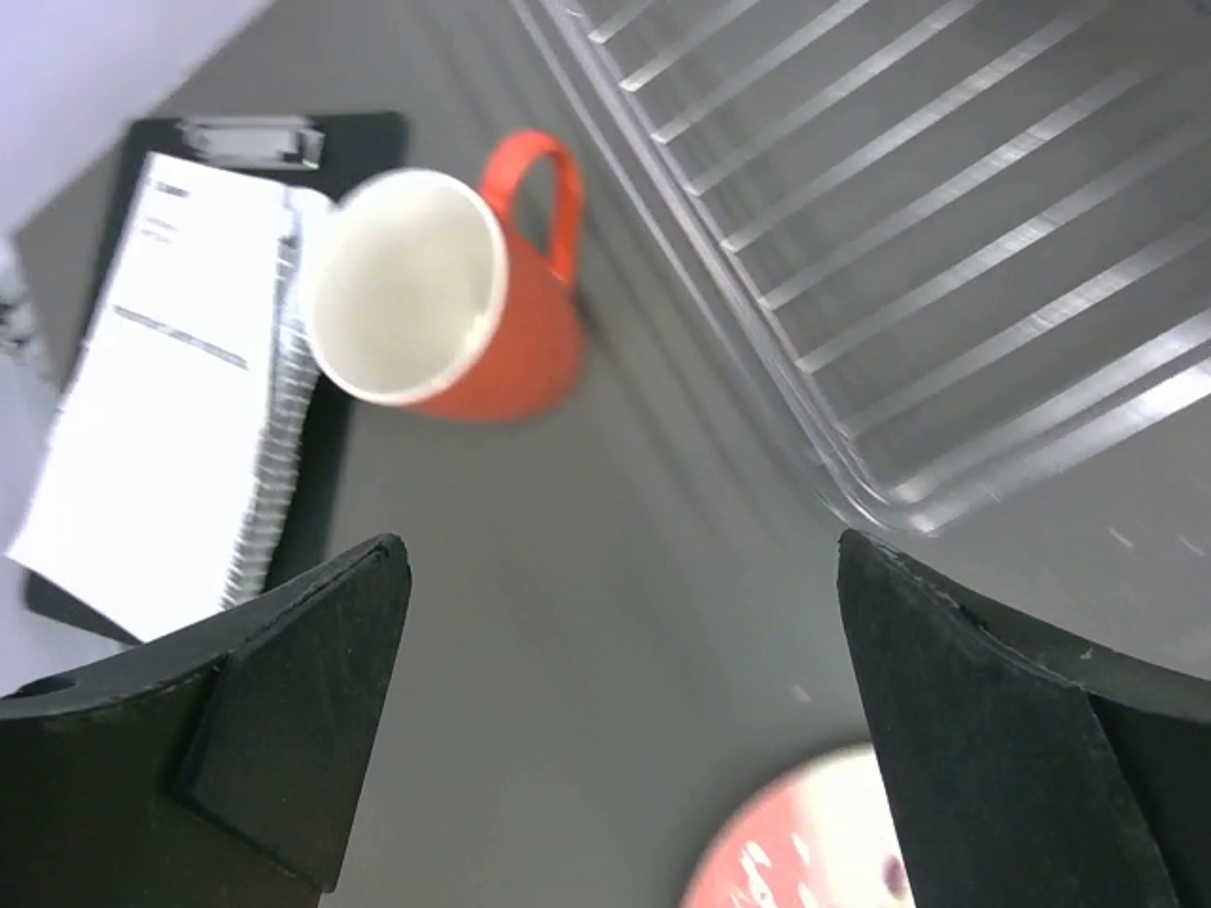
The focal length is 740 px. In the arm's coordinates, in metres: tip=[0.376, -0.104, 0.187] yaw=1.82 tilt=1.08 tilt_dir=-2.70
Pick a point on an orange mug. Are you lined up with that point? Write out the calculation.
Orange mug: pixel (436, 313)
Spot straight below the gripper: (761, 568)
Gap right in the picture ≈ -0.132 m
Gap up in the picture ≈ 0.113 m
Picture right, in the arm's axes = (cos(yaw), sin(yaw)) = (cos(1.82), sin(1.82)) = (-0.247, 0.969)
Picture up, in the arm's axes = (-sin(yaw), cos(yaw)) = (-0.969, -0.247)
Move = gap right × picture right + gap up × picture up = -0.132 × (-0.247, 0.969) + 0.113 × (-0.969, -0.247) = (-0.077, -0.156) m
Goal = tip + move = (0.376, -0.104) + (-0.077, -0.156) = (0.299, -0.260) m
Distance to move = √((-0.077)² + (-0.156)²) = 0.174 m
Lined up (within 0.02 m)? 0.174 ≥ 0.02, so no
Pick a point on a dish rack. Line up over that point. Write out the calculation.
Dish rack: pixel (931, 209)
Spot straight below the gripper: (761, 568)
Gap right in the picture ≈ 0.076 m
Gap up in the picture ≈ 0.143 m
Picture right, in the arm's axes = (cos(yaw), sin(yaw)) = (cos(1.82), sin(1.82)) = (-0.247, 0.969)
Picture up, in the arm's axes = (-sin(yaw), cos(yaw)) = (-0.969, -0.247)
Move = gap right × picture right + gap up × picture up = 0.076 × (-0.247, 0.969) + 0.143 × (-0.969, -0.247) = (-0.157, 0.038) m
Goal = tip + move = (0.376, -0.104) + (-0.157, 0.038) = (0.219, -0.066) m
Distance to move = √((-0.157)² + 0.038²) = 0.162 m
Lined up already (within 0.02 m)? 0.162 ≥ 0.02, so no
